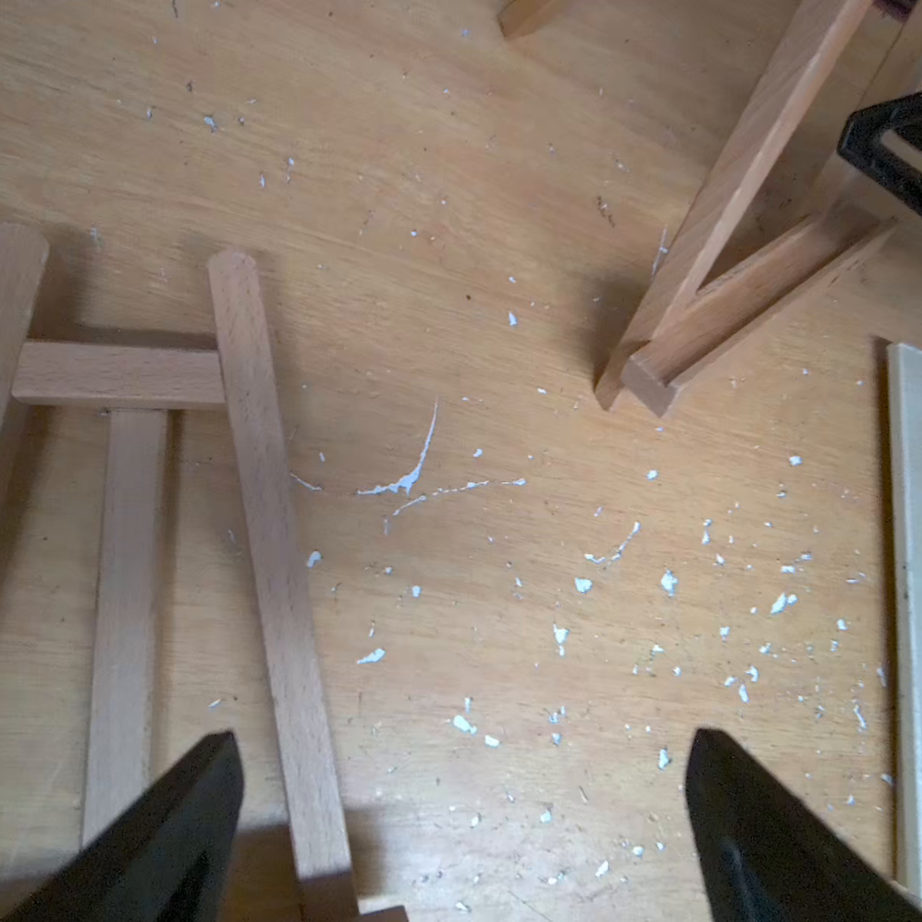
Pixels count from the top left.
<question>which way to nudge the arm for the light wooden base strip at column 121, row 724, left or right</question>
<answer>The answer is left.</answer>
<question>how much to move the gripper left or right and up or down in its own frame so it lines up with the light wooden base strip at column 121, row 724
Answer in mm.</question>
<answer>Move 114mm left and 65mm down.</answer>
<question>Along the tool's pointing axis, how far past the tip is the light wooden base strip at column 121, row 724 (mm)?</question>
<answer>Approx. 58mm.</answer>
